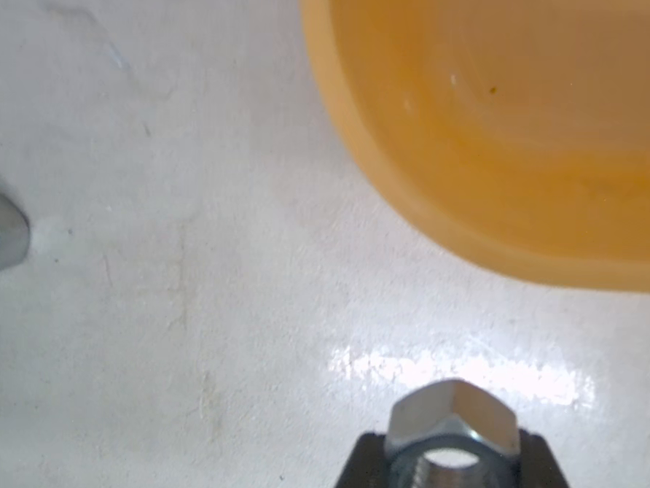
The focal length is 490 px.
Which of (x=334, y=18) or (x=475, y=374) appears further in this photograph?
(x=475, y=374)

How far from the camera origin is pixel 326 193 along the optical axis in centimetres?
16.8

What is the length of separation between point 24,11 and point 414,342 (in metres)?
0.164

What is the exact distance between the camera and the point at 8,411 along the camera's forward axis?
23.4cm

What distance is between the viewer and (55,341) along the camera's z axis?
0.715ft

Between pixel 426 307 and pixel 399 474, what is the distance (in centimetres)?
8.3

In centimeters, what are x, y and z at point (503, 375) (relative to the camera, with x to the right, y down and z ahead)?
(6.2, 4.2, 16.6)

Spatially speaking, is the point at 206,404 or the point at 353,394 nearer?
the point at 353,394

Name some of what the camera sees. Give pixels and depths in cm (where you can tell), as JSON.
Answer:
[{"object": "storage box", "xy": [516, 214]}, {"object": "desktop", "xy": [138, 435], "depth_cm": 21.9}]

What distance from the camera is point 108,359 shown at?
0.213m

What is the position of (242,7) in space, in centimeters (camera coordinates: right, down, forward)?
(-2.4, -6.9, 15.9)

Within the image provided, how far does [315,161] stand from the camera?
0.544ft

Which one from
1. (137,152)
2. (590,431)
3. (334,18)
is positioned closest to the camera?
(334,18)

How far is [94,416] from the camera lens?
0.222 meters

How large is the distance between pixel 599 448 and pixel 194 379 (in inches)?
5.82

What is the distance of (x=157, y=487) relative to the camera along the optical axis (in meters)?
0.223

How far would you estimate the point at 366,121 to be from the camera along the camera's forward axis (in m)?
0.090

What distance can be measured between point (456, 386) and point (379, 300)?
84mm
